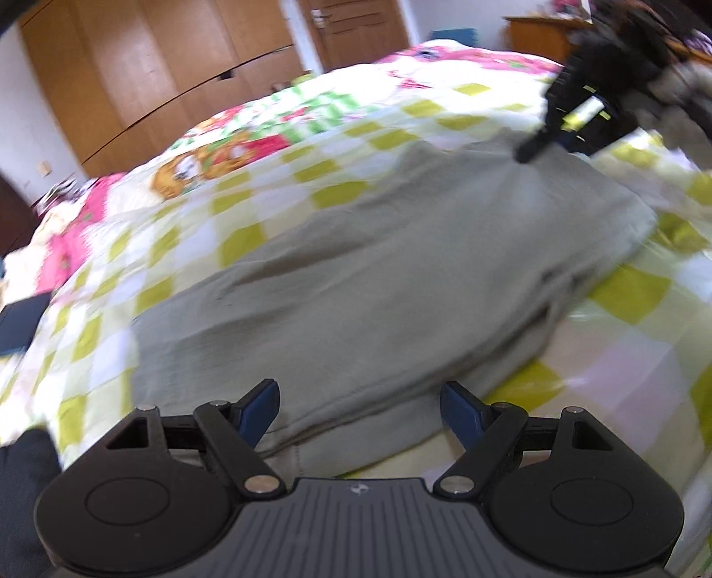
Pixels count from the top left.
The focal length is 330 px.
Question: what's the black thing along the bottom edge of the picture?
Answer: a two-fingered gripper

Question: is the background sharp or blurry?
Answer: blurry

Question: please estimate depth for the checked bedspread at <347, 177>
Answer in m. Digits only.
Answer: 0.331

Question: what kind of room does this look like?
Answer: a bedroom

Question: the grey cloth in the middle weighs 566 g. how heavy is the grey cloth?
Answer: the grey cloth weighs 566 g.

